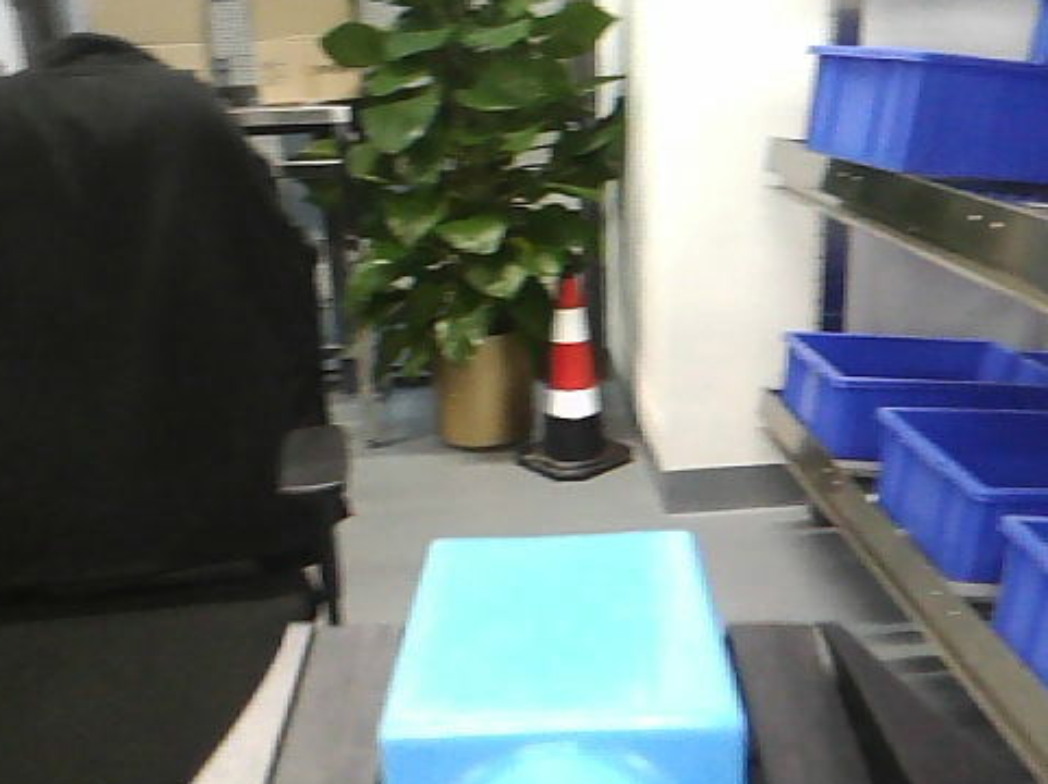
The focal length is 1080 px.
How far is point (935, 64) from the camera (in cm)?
148.7
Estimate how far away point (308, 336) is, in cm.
145.5
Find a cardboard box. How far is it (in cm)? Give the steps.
Position in the image: (295, 70)
Edges: (257, 73), (346, 67)
Size in pixels = √((346 − 257)² + (73 − 67)²) = 89 px
Physical size ≈ 22.3 cm
Depth = focal length × physical size ÷ size in pixels = 1080 × 22.3 ÷ 89 = 270.6 cm
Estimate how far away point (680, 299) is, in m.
2.31
